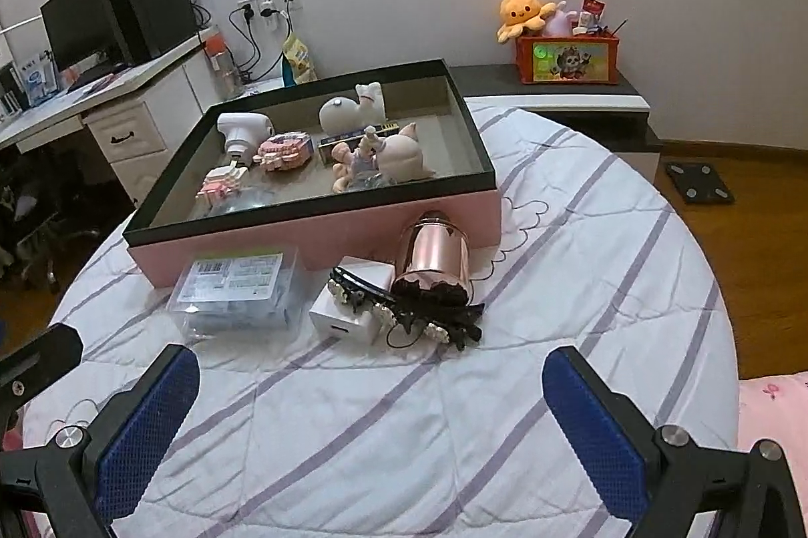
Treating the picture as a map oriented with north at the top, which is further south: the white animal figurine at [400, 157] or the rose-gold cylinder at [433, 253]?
The rose-gold cylinder
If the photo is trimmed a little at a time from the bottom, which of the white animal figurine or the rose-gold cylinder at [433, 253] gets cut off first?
The rose-gold cylinder
